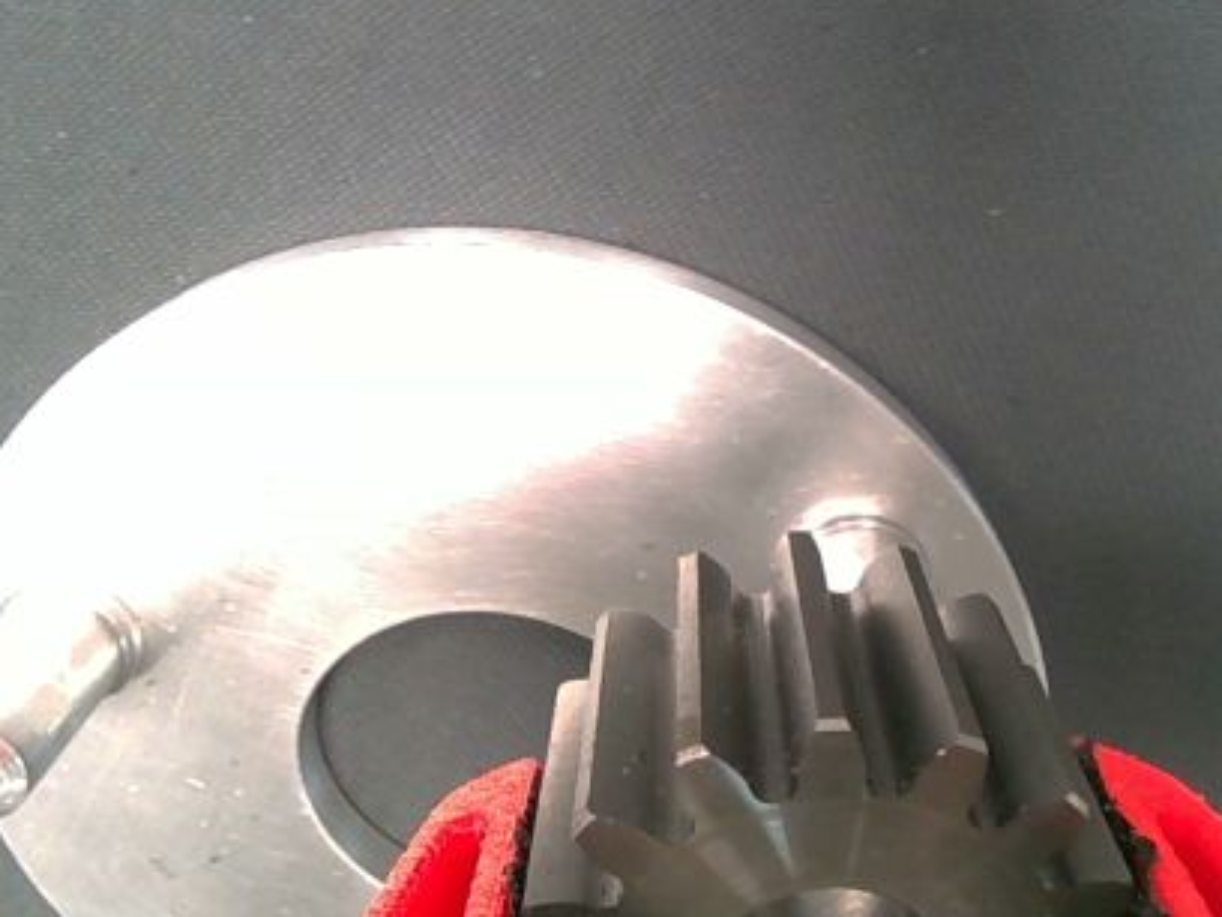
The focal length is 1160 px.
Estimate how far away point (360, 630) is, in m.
0.14
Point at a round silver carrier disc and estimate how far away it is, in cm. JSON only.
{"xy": [366, 433], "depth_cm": 12.5}
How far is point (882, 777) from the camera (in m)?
0.07
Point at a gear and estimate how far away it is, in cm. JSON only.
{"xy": [825, 849], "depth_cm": 7.5}
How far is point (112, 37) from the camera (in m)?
0.11
